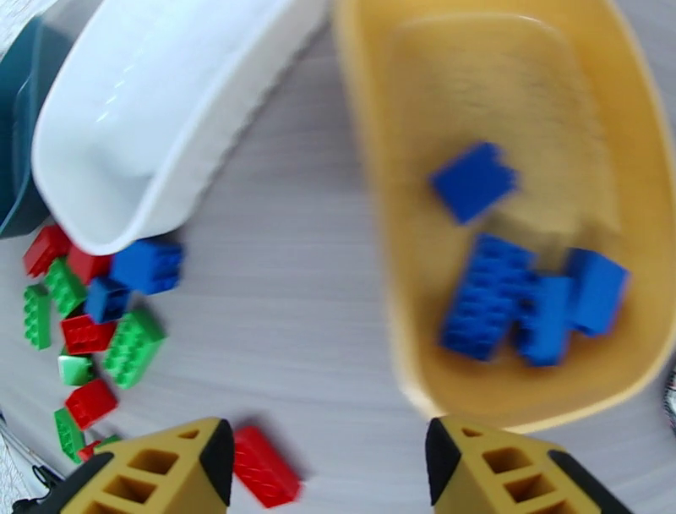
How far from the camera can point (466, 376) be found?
0.588 feet

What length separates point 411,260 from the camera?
193 mm

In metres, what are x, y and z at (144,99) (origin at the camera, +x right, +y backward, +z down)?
(-0.149, -0.224, -0.126)

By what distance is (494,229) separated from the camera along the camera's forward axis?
7.27 inches

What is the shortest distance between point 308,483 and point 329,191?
0.676 ft

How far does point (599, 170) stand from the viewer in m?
0.167

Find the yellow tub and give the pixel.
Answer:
[363,127]

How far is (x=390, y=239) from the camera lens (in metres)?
0.135

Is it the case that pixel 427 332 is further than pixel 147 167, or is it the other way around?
pixel 147 167

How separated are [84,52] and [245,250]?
0.206 metres

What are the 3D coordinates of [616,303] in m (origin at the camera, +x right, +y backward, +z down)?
(0.156, -0.147, 0.024)

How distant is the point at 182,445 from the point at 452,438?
6.4 cm

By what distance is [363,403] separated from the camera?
0.686 ft

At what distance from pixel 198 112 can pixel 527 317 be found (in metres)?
0.192

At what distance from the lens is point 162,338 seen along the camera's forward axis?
23.3 cm

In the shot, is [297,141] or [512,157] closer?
[512,157]

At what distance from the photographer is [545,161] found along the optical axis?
0.572ft

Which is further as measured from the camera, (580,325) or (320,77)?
(320,77)
